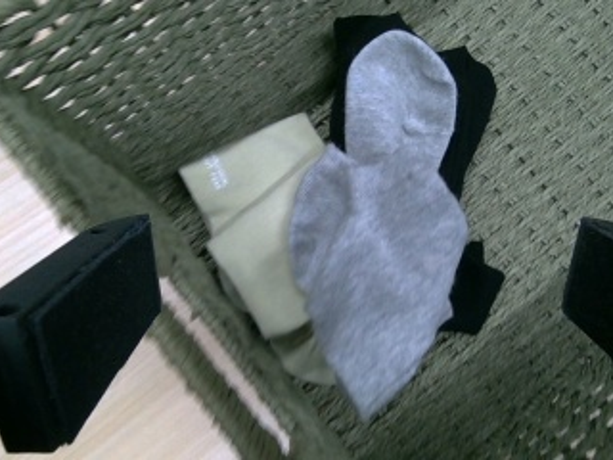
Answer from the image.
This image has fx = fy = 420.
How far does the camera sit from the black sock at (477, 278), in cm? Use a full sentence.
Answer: Looking through the camera, the black sock at (477, 278) is about 20.4 cm away.
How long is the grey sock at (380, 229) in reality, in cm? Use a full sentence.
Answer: In real life, the grey sock at (380, 229) is about 15.6 cm long.
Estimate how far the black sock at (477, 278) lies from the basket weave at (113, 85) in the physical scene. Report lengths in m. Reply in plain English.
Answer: Straight-line distance, the basket weave at (113, 85) to the black sock at (477, 278): 0.191 m.
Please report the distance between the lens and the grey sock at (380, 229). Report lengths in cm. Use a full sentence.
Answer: The estimated depth of the grey sock at (380, 229) from the camera is 16.3 cm.
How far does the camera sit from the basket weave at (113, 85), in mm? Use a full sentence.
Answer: Looking through the camera, the basket weave at (113, 85) is about 183 mm away.
